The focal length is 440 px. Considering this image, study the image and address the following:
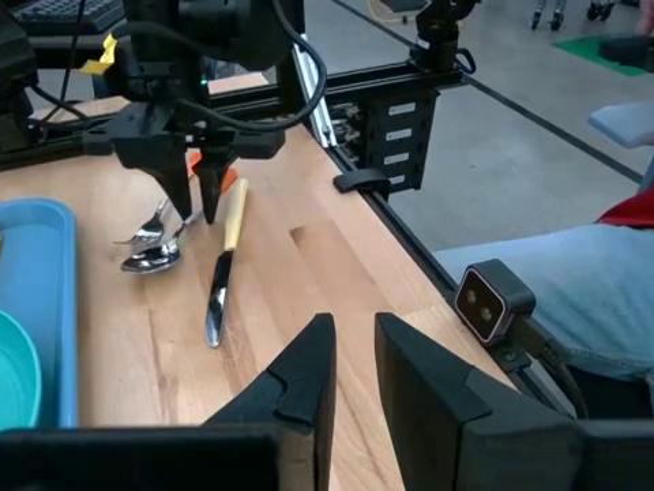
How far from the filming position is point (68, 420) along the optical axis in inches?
10.28

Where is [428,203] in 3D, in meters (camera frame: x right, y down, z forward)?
(0.403, -0.166, 1.783)

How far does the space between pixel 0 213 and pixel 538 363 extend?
512 mm

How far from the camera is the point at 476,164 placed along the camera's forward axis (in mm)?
2005

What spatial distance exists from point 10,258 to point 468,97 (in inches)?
100.41

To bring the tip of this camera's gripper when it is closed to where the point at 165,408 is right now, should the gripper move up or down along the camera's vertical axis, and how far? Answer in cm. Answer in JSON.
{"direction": "down", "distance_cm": 8.9}

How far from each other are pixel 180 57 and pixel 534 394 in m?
0.35

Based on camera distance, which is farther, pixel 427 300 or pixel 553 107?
pixel 553 107

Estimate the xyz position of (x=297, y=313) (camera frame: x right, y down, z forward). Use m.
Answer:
(-0.024, 0.054, 0.351)

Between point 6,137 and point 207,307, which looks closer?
point 207,307

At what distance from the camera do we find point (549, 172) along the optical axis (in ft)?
6.39

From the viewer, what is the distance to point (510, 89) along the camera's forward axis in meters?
2.61

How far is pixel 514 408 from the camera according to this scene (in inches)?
2.44

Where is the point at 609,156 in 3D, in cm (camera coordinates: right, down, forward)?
(127.7, -40.4, 203.8)

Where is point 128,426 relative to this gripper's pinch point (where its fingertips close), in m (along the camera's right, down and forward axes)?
(-0.135, 0.098, 0.170)

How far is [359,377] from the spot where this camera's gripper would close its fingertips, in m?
0.21

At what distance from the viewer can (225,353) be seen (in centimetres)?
32.2

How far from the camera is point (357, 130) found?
0.68 metres

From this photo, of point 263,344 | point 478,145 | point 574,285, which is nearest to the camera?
point 263,344

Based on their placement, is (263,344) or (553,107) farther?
(553,107)

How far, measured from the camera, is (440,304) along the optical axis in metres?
0.36

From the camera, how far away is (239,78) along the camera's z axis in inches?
27.68

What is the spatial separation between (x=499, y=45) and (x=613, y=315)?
314.8cm

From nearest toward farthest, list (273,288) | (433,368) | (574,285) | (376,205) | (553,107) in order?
(433,368), (273,288), (376,205), (574,285), (553,107)

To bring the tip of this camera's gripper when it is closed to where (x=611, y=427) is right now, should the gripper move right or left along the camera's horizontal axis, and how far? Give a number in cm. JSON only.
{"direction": "right", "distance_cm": 1.7}

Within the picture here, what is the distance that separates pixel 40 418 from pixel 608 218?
754 millimetres

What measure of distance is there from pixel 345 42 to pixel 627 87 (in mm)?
1767
